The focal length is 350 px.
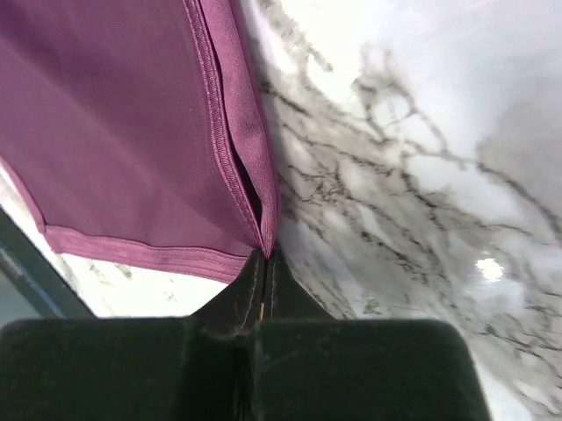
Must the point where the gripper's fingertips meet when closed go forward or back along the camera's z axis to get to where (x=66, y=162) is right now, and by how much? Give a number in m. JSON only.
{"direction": "forward", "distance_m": 0.060}

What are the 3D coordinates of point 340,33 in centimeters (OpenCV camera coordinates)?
(1.7, -5.2, 10.0)

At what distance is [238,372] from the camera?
0.178 feet

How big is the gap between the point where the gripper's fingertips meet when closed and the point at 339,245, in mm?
31

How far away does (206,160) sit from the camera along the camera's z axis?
0.139m

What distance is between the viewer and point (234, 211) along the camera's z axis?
0.145 meters

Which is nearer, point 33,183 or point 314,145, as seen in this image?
point 314,145

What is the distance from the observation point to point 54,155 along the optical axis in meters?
0.212

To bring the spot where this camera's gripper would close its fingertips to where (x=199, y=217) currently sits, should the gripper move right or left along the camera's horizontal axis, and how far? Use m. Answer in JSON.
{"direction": "left", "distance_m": 0.034}

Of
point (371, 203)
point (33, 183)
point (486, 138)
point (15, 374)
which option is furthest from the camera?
point (33, 183)

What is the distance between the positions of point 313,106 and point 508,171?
0.200ft

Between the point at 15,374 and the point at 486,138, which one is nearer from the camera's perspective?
the point at 15,374

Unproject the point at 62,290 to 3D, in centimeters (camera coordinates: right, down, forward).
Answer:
(-21.7, 7.7, 33.6)

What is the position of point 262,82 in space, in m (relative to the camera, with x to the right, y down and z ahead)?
(-0.007, -0.045, 0.120)

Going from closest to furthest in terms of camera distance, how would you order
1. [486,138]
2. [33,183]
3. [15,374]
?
[15,374] → [486,138] → [33,183]

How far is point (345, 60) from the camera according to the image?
0.337 ft

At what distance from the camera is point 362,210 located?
124mm

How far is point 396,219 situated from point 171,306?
0.174m

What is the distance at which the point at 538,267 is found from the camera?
103mm

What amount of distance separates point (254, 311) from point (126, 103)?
0.117 meters

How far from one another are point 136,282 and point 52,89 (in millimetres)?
134

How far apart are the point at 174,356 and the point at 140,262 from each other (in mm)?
203

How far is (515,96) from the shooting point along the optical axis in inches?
3.40

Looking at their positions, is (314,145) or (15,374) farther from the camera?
(314,145)

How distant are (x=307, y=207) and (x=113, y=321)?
10.6 centimetres

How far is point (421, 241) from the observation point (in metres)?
0.118

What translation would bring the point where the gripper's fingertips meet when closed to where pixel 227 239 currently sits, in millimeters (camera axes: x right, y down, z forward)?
(-20, -7, 13)
